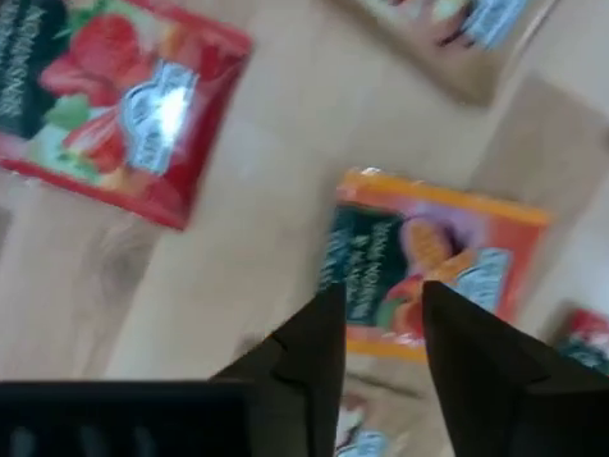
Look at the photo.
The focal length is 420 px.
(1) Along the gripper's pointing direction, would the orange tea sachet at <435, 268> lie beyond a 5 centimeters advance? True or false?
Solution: False.
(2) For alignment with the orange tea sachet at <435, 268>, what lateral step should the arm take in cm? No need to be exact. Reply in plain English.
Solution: The left-right offset of the orange tea sachet at <435, 268> with respect to the end effector is 2 centimeters to the right.
